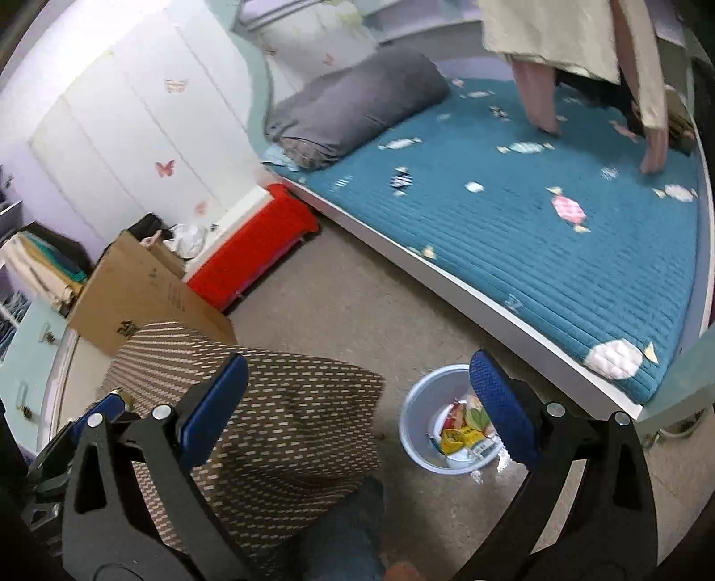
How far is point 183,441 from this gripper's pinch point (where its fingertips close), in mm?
90

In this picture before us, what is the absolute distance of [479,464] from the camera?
404 mm

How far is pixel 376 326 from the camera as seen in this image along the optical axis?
1.055m

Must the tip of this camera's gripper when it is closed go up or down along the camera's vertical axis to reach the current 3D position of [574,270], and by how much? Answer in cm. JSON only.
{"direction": "up", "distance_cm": 4.6}

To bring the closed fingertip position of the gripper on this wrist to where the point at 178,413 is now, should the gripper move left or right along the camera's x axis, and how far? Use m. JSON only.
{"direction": "left", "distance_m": 0.059}

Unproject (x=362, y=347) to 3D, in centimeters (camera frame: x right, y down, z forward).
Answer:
(1.2, 27.3, 102.7)

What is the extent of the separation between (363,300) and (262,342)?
557mm

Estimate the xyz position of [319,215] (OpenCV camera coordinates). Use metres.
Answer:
(-0.248, -0.381, 1.699)

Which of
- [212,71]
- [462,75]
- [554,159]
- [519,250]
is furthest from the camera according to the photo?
[462,75]

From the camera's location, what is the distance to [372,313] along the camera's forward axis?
3.618 feet

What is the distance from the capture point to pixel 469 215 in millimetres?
596

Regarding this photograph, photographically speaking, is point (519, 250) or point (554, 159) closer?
point (519, 250)

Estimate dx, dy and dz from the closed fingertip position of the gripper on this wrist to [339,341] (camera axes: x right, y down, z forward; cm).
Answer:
(-8.1, 22.8, 96.5)

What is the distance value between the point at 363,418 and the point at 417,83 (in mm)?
1341

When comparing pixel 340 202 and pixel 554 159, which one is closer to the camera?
pixel 554 159

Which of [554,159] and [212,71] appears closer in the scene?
[554,159]

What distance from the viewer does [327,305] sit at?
4.069ft

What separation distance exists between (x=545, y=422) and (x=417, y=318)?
954 millimetres

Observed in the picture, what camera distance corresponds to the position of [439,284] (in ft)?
2.108

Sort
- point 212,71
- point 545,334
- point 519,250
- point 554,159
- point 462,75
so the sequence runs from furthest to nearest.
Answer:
point 462,75
point 212,71
point 554,159
point 519,250
point 545,334

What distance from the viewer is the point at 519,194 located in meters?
0.560

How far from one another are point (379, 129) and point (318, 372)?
110.7 centimetres

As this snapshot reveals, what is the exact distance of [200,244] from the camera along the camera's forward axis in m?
1.386

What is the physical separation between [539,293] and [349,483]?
438mm

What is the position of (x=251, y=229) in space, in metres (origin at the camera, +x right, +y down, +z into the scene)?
(-0.569, -0.247, 1.372)

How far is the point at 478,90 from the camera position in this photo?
107.5cm

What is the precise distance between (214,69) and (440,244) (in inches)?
63.11
